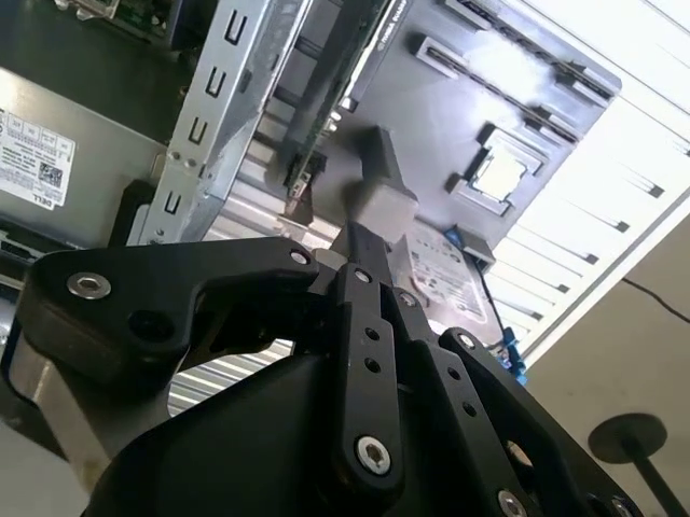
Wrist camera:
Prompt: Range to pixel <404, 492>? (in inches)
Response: About 2.6 in.

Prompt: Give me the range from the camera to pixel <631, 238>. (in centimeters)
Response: The depth is 39.6 cm.

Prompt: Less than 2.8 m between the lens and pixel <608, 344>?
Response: yep

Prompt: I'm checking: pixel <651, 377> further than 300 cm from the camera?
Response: nope

